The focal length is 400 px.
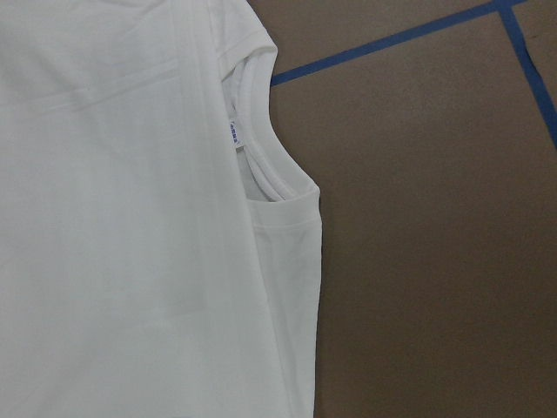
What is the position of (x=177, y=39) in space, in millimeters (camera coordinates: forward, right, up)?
(396, -101, 166)

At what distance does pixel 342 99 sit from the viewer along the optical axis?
1.117ft

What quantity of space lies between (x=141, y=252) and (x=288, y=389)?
0.557 feet

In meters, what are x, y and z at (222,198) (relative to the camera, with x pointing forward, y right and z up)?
(0.340, -0.048, 0.007)

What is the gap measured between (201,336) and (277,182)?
0.14m

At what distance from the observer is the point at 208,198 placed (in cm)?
34.3

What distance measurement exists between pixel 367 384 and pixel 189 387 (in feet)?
0.45

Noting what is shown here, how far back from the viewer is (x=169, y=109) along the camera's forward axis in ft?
1.25

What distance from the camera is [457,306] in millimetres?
281

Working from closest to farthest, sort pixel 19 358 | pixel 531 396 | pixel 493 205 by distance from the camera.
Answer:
pixel 531 396 < pixel 493 205 < pixel 19 358

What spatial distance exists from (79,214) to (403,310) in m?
0.30

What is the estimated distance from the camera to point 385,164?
1.045 feet

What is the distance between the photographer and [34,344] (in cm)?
36.5

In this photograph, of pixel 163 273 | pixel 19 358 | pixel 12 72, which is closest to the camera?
pixel 163 273

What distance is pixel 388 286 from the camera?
0.30 meters

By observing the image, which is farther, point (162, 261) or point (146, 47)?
point (146, 47)

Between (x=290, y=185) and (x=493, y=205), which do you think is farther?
(x=290, y=185)

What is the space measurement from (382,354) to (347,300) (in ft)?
0.15

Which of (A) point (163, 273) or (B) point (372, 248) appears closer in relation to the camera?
(B) point (372, 248)

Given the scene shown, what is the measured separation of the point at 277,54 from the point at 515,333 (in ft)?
0.96

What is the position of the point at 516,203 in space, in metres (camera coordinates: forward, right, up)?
(0.286, 0.169, 0.003)

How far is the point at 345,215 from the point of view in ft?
1.04

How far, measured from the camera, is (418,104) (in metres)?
0.32
